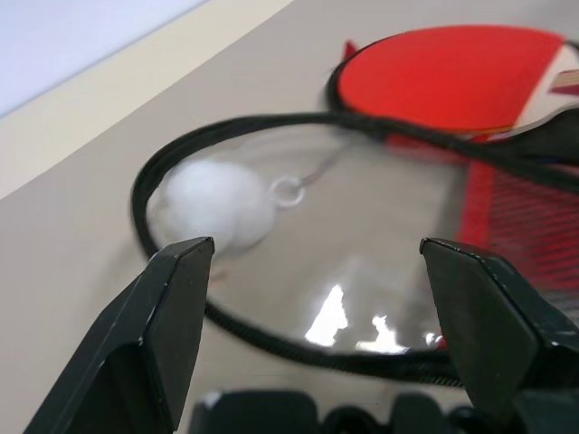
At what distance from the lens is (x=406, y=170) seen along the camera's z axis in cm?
22.2

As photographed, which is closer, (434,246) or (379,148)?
(434,246)

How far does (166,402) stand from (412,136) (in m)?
0.203

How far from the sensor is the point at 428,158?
0.221 meters

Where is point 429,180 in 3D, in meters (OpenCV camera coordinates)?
(0.083, -0.023, 0.213)

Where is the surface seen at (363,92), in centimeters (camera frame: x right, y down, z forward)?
(5.5, -9.5, 26.8)

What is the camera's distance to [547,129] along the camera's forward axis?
20.8 cm

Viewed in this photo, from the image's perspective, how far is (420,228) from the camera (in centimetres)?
19.1

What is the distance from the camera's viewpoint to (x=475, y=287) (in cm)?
7.4

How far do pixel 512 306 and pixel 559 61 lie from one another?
27.0 cm

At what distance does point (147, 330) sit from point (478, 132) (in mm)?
222

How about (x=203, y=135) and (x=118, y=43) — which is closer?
(x=203, y=135)

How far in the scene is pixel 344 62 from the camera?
30.7 centimetres

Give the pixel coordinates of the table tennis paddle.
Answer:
[452,76]

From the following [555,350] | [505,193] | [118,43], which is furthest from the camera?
[118,43]

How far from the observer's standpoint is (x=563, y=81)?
9.20 inches

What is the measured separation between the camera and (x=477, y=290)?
0.241ft

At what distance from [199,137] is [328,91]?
0.129m
